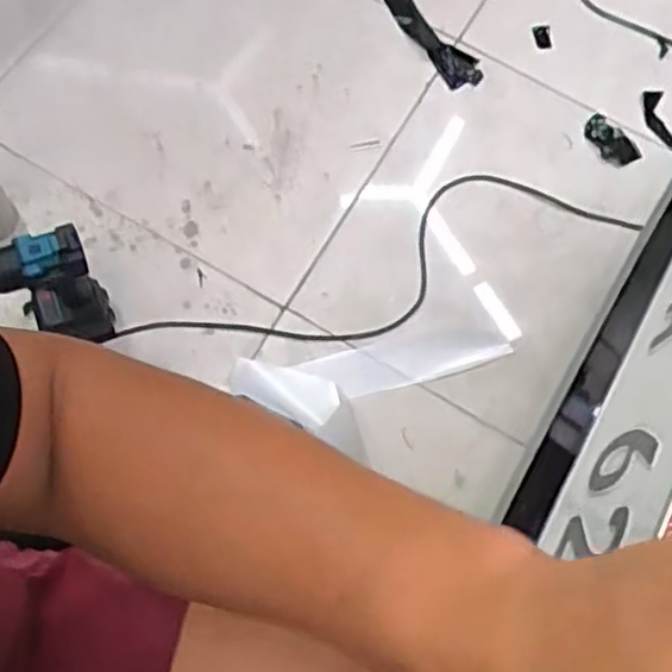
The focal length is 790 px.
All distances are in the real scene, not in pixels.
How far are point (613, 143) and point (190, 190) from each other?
2.349 feet

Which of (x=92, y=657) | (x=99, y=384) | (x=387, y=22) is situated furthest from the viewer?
(x=387, y=22)

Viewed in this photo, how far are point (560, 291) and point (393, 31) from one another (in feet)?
1.924

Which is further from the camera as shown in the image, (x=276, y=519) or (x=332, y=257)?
(x=332, y=257)

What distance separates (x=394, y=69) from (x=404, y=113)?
0.126 metres

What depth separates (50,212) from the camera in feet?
3.993

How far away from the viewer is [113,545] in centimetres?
32.4

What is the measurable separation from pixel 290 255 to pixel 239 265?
3.18 inches

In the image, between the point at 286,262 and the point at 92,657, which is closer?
the point at 92,657

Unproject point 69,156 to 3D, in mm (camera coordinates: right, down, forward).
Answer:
(-436, -294, 1268)

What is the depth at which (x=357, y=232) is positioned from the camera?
4.036ft

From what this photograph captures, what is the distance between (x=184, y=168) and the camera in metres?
1.294

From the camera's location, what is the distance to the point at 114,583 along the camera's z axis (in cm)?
49.0

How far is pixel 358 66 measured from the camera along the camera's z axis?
138.7 cm

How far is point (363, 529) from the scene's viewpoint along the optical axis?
0.282 meters

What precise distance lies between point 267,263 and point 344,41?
1.754ft

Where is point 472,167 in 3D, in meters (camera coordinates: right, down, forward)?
(0.225, -0.278, 1.285)

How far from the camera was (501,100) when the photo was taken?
1.326 metres

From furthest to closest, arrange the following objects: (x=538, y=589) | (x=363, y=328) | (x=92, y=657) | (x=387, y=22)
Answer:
(x=387, y=22) > (x=363, y=328) > (x=92, y=657) > (x=538, y=589)

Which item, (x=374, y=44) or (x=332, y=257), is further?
(x=374, y=44)

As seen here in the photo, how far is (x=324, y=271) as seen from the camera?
1.205m

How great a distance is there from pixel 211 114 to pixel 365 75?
0.281m

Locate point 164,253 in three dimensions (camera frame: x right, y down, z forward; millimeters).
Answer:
(-265, -128, 1210)
